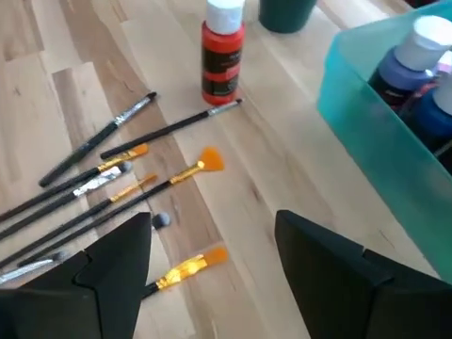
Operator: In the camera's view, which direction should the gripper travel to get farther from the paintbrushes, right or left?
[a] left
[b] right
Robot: [b]
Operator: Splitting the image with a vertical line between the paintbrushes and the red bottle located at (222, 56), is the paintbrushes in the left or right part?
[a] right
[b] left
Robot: [b]
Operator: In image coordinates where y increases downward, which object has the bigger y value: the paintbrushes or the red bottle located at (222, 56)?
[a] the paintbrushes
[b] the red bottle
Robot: [a]
